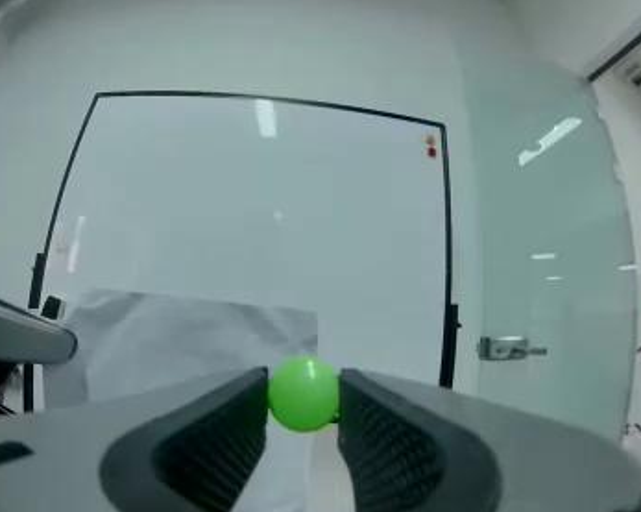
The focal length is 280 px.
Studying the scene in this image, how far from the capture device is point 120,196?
2.188ft

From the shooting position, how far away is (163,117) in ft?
2.331

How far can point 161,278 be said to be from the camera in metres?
0.656

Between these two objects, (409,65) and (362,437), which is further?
(409,65)

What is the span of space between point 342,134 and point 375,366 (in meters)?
0.650

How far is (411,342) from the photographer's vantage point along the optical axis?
712 millimetres

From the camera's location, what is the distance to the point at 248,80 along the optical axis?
3.489 feet

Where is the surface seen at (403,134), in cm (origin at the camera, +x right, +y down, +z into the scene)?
(26.0, -37.2, 79.3)

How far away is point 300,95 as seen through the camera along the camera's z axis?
1.077 meters

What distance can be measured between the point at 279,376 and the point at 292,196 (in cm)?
65.0

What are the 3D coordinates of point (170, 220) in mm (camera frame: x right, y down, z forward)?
(-397, -89, 677)

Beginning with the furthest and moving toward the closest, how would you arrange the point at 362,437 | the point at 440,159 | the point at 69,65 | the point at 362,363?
the point at 69,65, the point at 440,159, the point at 362,363, the point at 362,437

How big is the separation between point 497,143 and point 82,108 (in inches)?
71.16

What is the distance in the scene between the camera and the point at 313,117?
764mm

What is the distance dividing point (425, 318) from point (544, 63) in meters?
1.413

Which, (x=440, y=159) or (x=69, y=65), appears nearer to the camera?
(x=440, y=159)

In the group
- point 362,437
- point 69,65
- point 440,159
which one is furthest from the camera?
point 69,65

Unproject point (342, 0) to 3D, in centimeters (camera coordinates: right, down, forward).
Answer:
(14.5, -145.3, 122.7)

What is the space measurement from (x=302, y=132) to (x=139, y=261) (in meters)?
0.577

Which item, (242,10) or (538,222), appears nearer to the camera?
(538,222)

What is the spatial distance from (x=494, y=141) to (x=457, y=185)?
26.4 cm

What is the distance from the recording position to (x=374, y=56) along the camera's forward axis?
45.78 inches

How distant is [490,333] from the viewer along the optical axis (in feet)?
2.581
